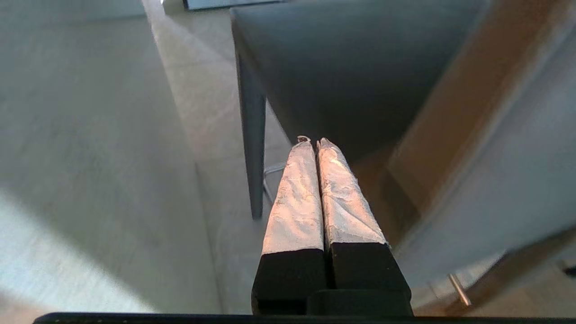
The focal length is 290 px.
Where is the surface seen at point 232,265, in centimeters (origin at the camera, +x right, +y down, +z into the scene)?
(-15.5, 26.0, 75.8)

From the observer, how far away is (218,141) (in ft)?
3.407

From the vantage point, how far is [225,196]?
2.933ft

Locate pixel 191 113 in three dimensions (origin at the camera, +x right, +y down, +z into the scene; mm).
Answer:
(-391, -205, 1127)

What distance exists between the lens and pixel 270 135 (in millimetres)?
1084

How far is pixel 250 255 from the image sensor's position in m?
0.780

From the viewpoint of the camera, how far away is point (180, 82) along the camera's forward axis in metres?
1.247

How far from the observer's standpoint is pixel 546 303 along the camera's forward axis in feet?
2.473

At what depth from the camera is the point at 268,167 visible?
982mm

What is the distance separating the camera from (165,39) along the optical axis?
1.462m

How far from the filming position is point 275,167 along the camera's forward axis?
974 mm
